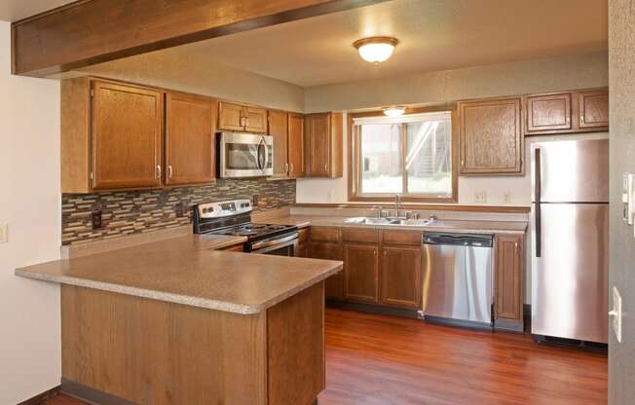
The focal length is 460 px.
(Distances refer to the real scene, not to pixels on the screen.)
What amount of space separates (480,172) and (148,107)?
9.68 feet

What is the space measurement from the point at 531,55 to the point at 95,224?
12.2ft

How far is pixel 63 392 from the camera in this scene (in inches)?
114

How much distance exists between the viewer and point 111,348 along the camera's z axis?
8.73ft

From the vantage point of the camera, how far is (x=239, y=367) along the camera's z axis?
2.23m

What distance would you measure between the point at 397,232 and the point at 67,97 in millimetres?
2894

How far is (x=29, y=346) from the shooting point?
2.74m

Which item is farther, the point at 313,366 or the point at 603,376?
the point at 603,376

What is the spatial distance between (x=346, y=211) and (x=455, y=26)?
2571mm

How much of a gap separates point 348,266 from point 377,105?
1688 millimetres

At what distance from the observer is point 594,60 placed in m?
3.86

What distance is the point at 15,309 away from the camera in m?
2.68

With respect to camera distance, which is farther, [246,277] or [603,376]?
[603,376]

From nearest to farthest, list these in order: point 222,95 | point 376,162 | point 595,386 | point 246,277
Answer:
point 246,277 → point 595,386 → point 222,95 → point 376,162

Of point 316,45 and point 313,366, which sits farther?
point 316,45

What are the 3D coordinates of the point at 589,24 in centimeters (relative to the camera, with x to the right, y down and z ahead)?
(184, -120, 312)

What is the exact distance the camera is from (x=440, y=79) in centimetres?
449

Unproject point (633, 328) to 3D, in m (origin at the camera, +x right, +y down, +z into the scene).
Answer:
(0.65, 0.26, 0.95)

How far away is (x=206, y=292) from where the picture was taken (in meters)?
2.14

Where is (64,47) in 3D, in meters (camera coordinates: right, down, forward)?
(-1.32, -0.81, 2.41)

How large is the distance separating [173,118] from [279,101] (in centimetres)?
156

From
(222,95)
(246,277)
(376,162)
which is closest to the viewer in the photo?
(246,277)

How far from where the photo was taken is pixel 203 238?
3762 mm
